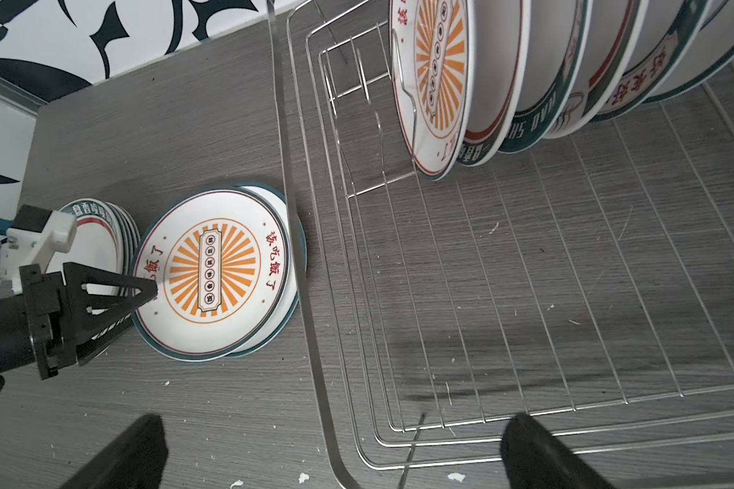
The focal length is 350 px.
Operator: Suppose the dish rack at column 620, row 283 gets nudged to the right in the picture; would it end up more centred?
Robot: No.
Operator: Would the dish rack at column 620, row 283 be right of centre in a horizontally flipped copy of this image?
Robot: No.
